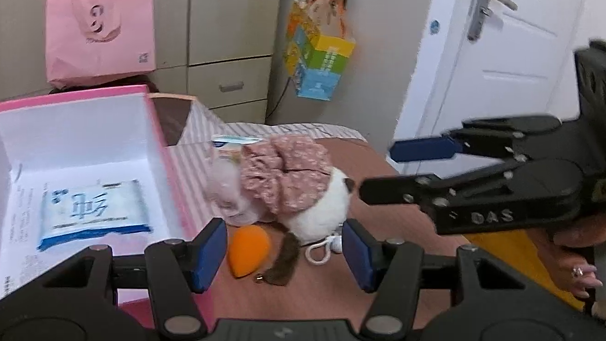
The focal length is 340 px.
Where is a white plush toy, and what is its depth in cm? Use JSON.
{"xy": [318, 211], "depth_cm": 34.2}
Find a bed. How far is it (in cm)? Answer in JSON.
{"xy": [374, 155], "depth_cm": 55.0}
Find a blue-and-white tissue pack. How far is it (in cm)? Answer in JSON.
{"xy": [93, 213], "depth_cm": 32.3}
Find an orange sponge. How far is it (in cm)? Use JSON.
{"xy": [249, 248], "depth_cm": 30.9}
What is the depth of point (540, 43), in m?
0.918
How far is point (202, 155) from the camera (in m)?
0.479
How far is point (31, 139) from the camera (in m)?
0.345
